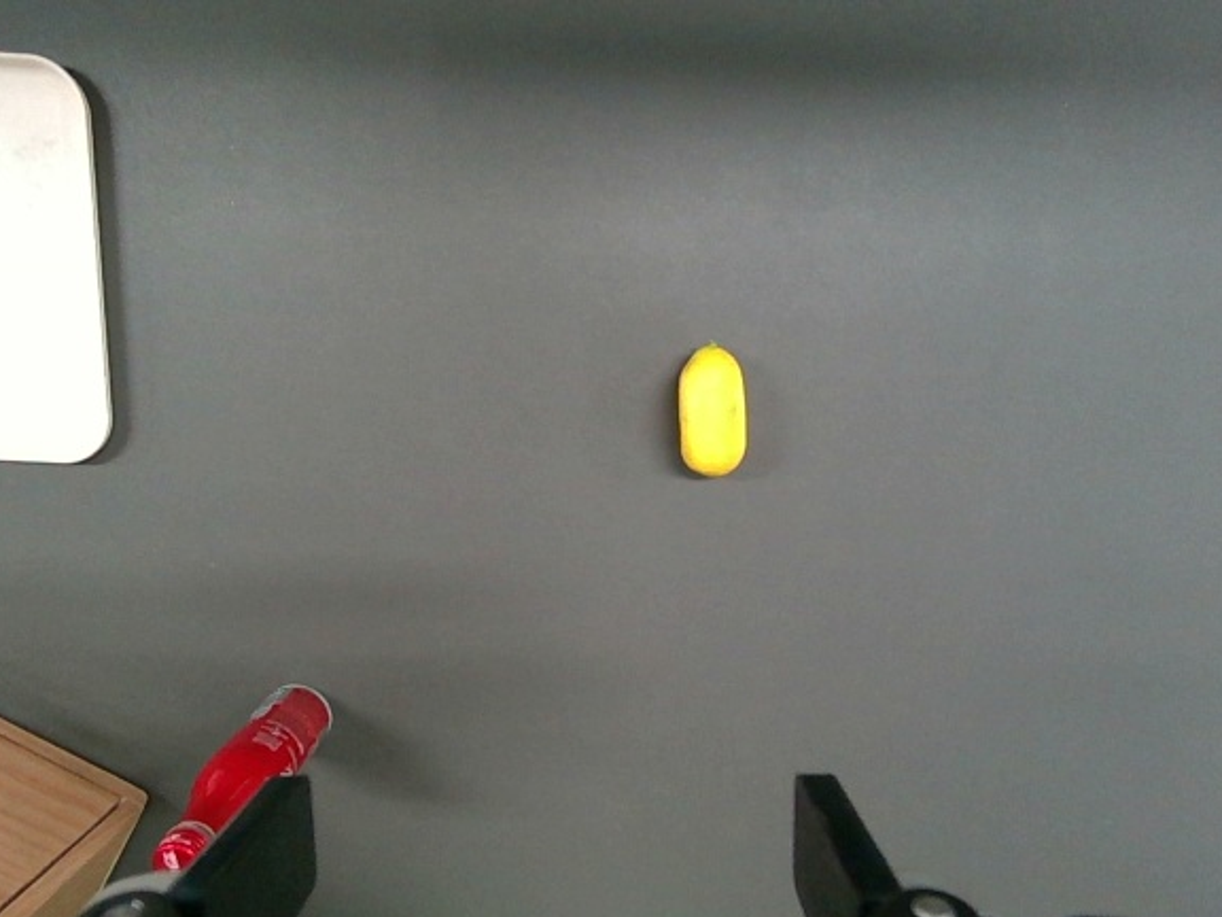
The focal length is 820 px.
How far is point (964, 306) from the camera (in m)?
0.57
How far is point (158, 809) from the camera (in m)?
0.65
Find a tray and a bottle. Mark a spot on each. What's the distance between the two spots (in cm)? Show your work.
Tray: pixel (3, 253), depth ≈ 55.5 cm
Bottle: pixel (249, 760), depth ≈ 52.4 cm
Gap across the image ≈ 38.4 cm
Depth gap = 55.5 - 52.4 = 3.1 cm
Total distance = sqrt(gap across the image^2 + depth gap^2) = sqrt(38.4^2 + 3.1^2) = 38.5 cm
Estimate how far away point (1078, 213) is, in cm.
55.8
